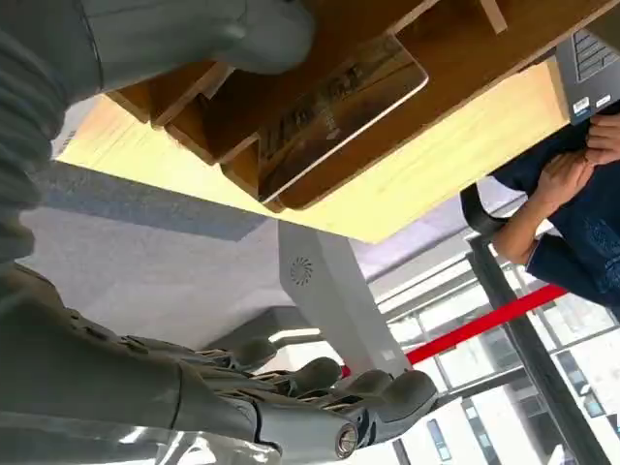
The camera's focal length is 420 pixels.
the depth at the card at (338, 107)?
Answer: About 11.7 cm
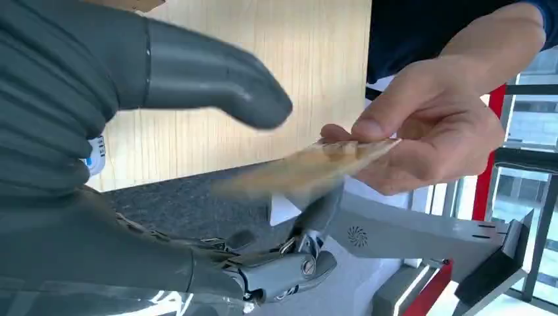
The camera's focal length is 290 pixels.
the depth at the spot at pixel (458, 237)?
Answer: About 95.5 cm
